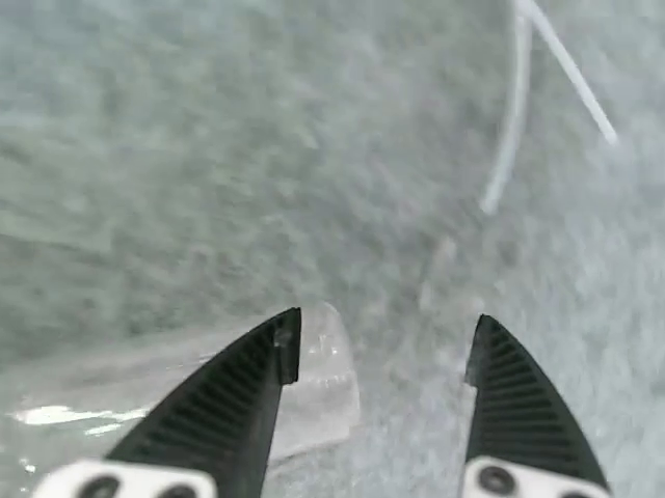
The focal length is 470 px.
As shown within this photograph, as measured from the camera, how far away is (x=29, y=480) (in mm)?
149

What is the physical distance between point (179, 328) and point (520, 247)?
0.401 feet

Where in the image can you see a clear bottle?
[323, 385]

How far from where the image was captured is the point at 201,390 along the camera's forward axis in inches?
3.89

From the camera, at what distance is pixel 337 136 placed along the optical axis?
142 mm

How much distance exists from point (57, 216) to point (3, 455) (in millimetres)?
80

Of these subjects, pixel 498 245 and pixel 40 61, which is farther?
pixel 498 245

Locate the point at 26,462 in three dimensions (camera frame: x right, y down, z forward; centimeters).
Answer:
(-9.9, 6.7, 14.7)

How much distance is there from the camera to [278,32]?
0.128m

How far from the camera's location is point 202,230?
0.140 metres

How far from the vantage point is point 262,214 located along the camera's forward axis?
143mm

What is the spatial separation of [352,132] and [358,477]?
0.136 metres

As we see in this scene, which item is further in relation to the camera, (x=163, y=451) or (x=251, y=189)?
(x=251, y=189)

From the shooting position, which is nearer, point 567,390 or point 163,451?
point 163,451

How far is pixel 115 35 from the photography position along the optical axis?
11.9 cm

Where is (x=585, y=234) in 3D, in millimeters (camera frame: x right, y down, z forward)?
(93, -6, 180)

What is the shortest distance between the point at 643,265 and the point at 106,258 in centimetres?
20.0

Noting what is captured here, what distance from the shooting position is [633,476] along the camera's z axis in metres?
0.238
